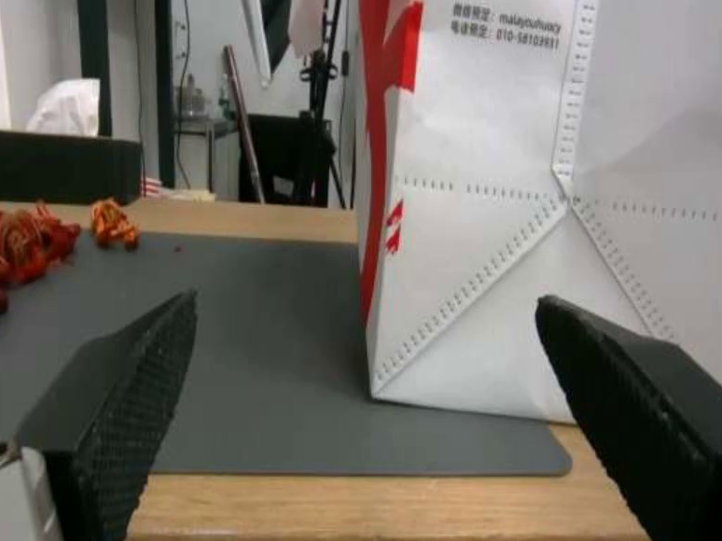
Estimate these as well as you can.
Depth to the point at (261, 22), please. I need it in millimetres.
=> ~1230mm
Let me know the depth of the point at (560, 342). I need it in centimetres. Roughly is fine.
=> ~12cm
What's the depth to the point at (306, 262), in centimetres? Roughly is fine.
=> ~51cm
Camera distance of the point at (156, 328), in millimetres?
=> ~103mm
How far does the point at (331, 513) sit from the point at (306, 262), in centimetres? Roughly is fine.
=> ~33cm
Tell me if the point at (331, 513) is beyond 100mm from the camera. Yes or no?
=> Yes
